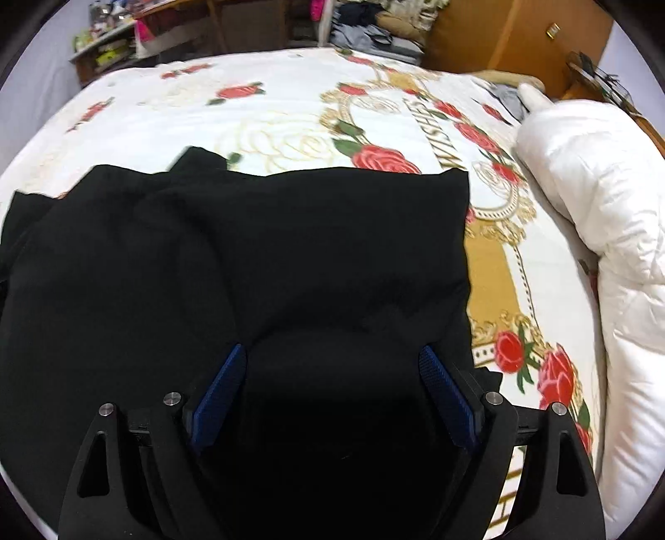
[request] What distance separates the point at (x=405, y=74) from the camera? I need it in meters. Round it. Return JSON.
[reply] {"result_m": 0.56}
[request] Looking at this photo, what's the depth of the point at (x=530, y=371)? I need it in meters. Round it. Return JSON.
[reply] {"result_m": 0.20}
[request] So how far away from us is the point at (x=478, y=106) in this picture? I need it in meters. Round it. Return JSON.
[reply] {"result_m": 0.54}
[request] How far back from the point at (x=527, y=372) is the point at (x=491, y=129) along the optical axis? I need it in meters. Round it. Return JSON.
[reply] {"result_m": 0.27}
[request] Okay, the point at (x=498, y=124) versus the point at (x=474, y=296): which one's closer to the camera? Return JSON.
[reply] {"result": "point at (x=474, y=296)"}
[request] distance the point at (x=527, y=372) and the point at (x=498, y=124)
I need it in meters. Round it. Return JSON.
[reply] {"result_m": 0.66}
